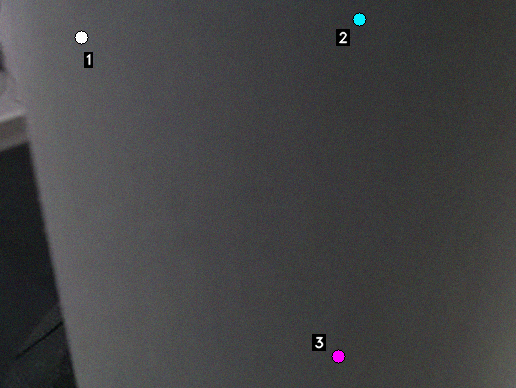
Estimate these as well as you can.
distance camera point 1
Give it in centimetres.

4.4 centimetres.

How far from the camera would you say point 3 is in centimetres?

5.4 centimetres.

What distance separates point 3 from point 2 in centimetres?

3.1 centimetres.

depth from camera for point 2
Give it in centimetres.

4.2 centimetres.

